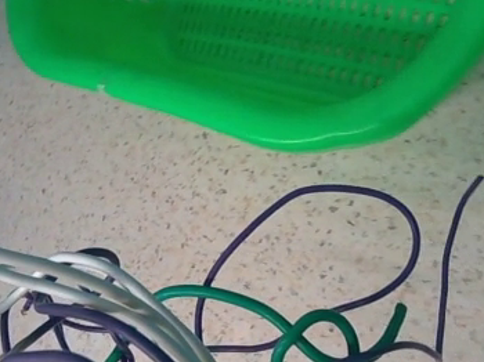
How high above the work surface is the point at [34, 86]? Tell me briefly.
Its height is 0.0 inches.
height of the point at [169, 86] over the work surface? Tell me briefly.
It's 3.8 inches up.
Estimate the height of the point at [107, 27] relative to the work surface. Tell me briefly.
Its height is 1.8 inches.
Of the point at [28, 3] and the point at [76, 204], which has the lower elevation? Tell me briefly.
It's the point at [76, 204].
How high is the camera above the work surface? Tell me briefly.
It's 10.2 inches up.
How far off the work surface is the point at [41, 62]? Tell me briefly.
It's 3.8 inches up.
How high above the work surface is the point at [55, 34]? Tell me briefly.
It's 3.3 inches up.
